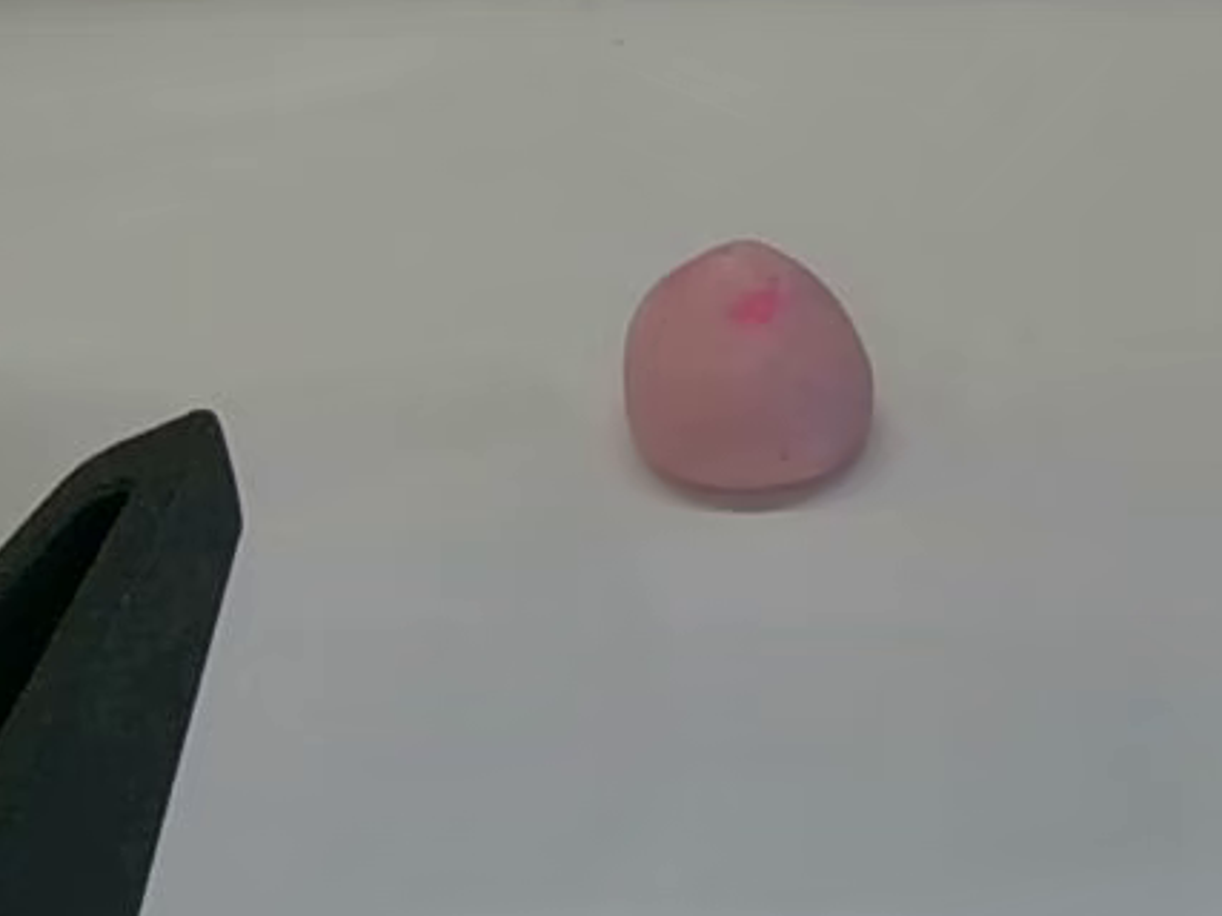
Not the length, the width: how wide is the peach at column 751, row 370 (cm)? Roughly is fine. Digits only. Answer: 6
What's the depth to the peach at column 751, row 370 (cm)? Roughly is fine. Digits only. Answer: 40
